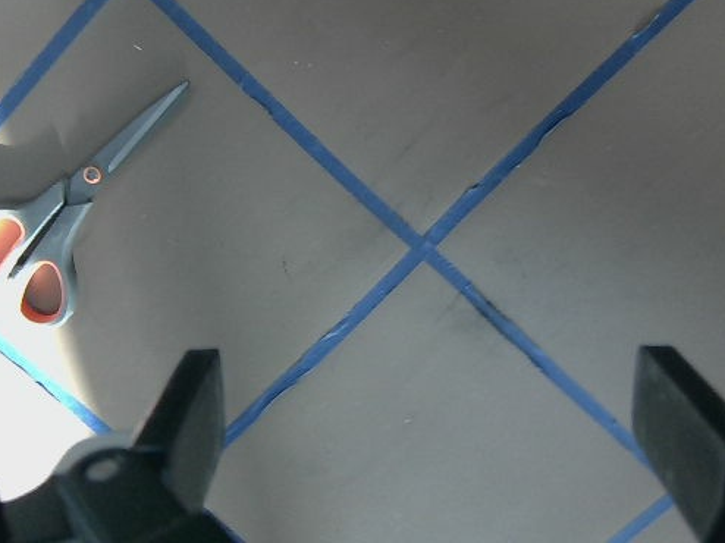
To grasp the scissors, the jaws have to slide left.
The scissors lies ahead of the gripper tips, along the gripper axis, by ten inches.
